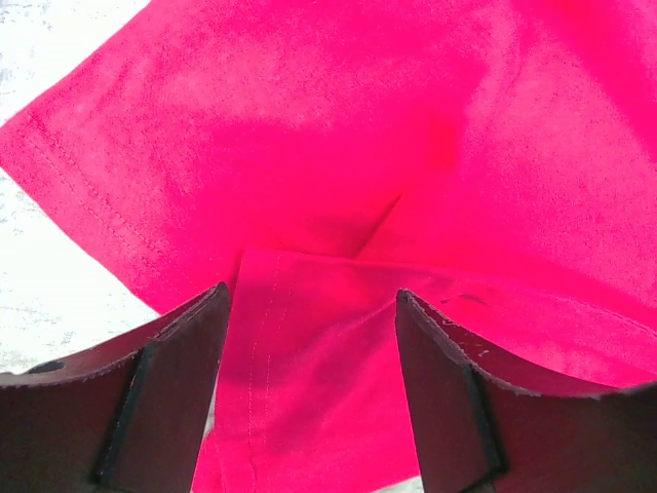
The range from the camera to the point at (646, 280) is 22.4cm.
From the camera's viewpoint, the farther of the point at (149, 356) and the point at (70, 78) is the point at (70, 78).
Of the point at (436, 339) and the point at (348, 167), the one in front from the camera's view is the point at (436, 339).
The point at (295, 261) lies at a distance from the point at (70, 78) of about 11.1cm.
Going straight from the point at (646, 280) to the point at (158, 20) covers 27.5cm.
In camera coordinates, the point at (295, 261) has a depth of 17.8cm.
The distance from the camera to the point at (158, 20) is 15.0cm.
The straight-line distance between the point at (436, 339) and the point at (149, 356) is 6.5cm.
